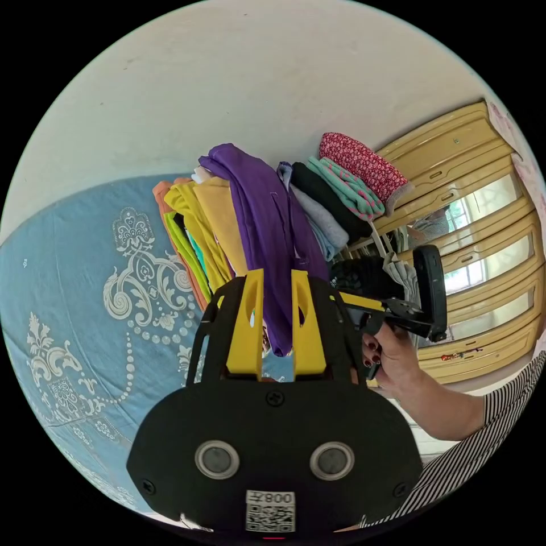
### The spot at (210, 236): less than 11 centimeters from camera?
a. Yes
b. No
b

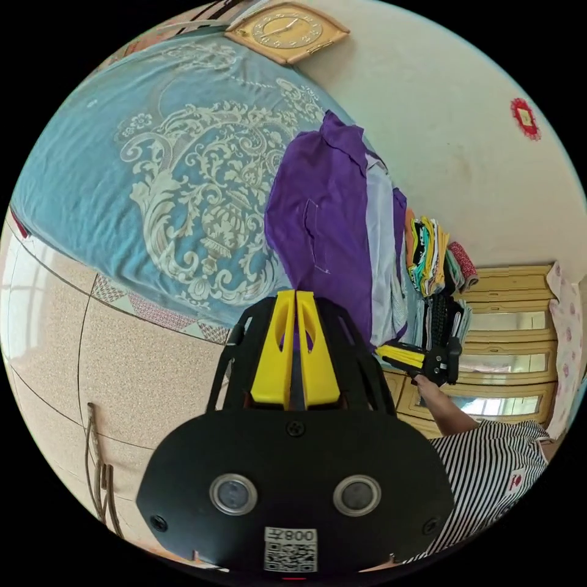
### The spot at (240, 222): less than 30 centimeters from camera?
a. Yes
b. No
a

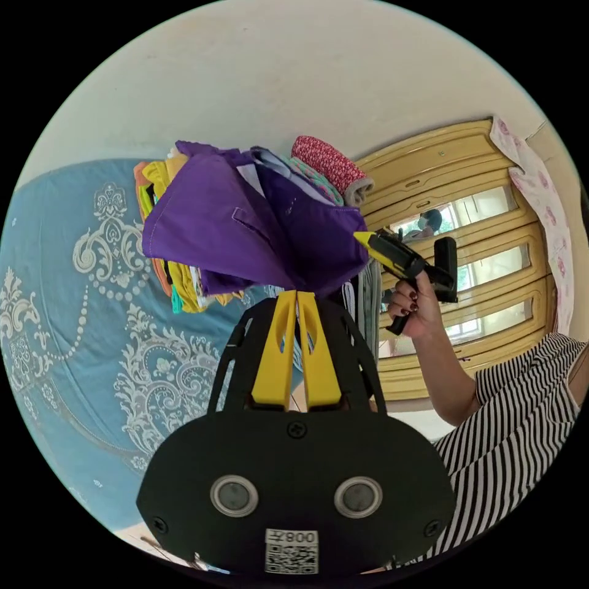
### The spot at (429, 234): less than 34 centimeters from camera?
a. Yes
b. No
b

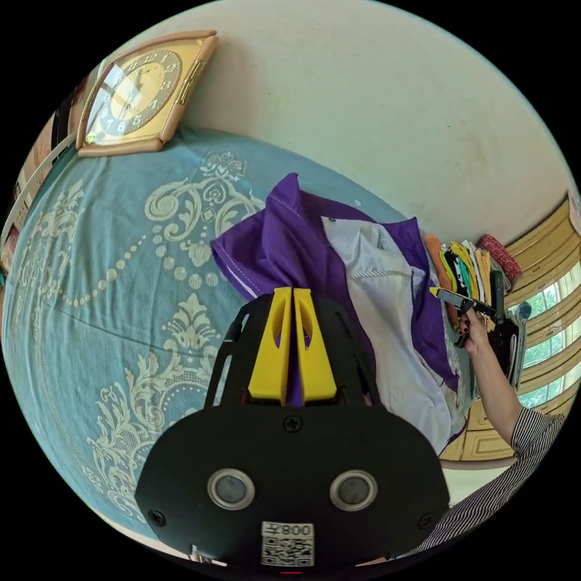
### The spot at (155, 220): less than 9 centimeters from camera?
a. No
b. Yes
a

